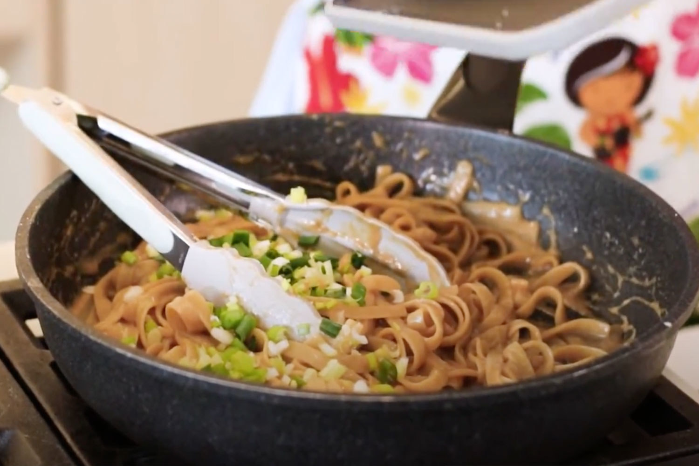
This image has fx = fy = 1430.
[request] Please report the distance between the lens and the white tong handle at <103, 174>.
[reply] 0.617 metres, roughly.
